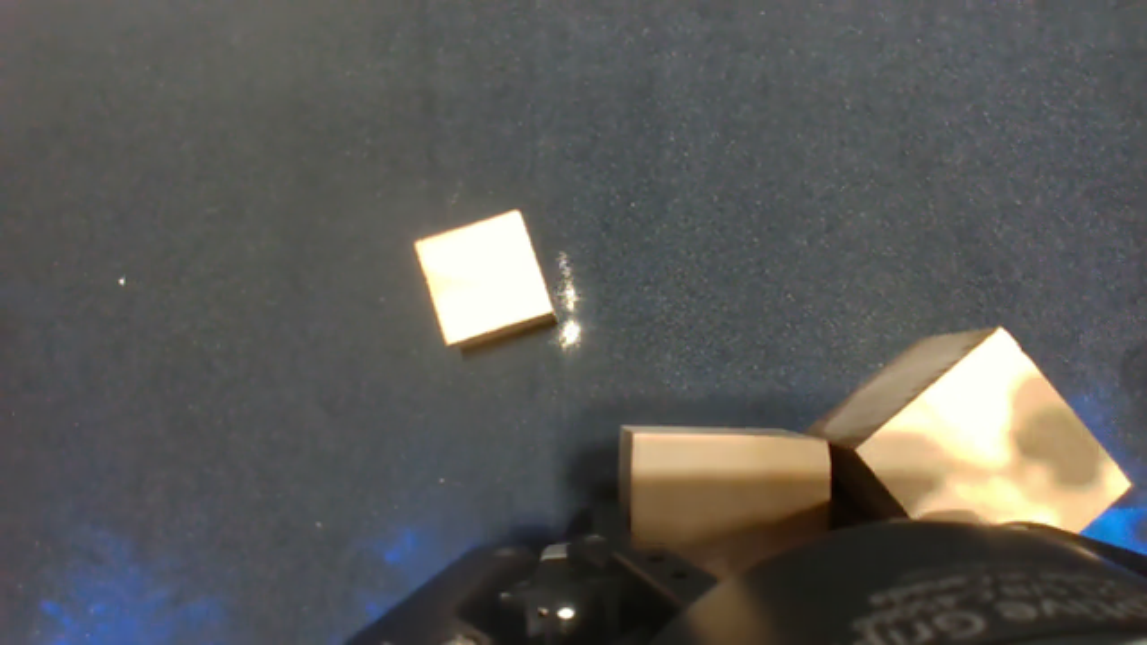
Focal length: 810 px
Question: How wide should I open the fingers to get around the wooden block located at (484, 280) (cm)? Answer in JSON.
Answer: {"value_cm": 2.9}

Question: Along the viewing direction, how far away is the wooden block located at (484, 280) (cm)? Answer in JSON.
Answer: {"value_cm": 21.8}

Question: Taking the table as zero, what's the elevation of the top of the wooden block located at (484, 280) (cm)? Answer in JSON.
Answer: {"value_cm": 2.9}

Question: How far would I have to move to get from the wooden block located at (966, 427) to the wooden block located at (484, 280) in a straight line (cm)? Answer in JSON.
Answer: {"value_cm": 12.7}

